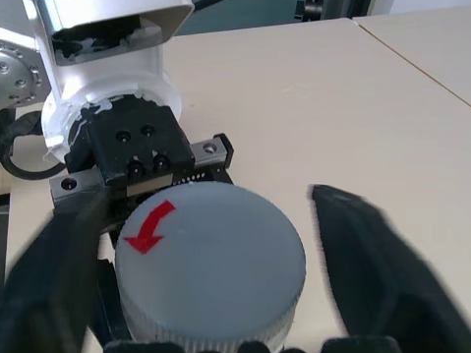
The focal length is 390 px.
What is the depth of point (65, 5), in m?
0.117
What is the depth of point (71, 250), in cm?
9.4
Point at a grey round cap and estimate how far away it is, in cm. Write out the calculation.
Pixel: (210, 260)
Edges: (116, 262), (304, 276)
Span in pixels = sqrt((304 - 116)^2 + (276 - 262)^2) = 189 px
Real span: about 5.1 cm
Depth = focal length * real span / span in pixels = 390 * 5.1 / 189 = 10.5 cm
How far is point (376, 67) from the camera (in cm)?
60.0
